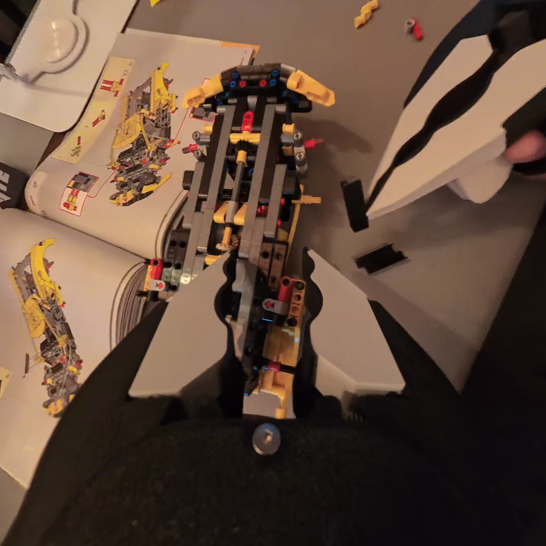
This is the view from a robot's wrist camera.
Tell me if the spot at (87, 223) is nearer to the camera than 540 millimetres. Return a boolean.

True

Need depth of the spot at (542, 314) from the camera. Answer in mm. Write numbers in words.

One hundred sixty millimetres

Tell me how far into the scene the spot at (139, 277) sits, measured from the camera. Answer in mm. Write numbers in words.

Two hundred seventeen millimetres

